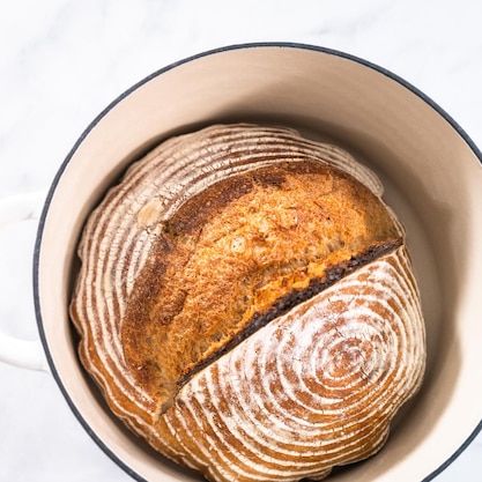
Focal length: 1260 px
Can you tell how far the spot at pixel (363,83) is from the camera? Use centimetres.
76.1 cm
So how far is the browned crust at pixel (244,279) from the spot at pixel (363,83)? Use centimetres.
14.2 cm
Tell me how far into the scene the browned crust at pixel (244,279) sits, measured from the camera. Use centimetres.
73.0 cm
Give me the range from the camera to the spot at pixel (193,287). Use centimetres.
73.2 cm
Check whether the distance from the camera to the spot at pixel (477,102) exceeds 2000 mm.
no
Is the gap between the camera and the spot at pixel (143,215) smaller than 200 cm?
yes
